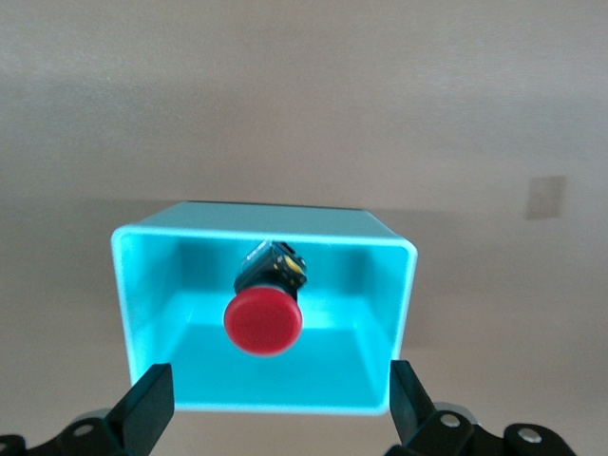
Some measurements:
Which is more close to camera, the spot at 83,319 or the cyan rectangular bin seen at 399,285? cyan rectangular bin seen at 399,285
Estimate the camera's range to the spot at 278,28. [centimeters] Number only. 20.4
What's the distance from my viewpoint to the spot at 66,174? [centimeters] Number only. 22.9
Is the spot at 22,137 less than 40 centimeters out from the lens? Yes.
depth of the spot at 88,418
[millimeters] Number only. 108
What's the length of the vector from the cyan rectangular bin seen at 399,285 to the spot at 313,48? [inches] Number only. 5.5
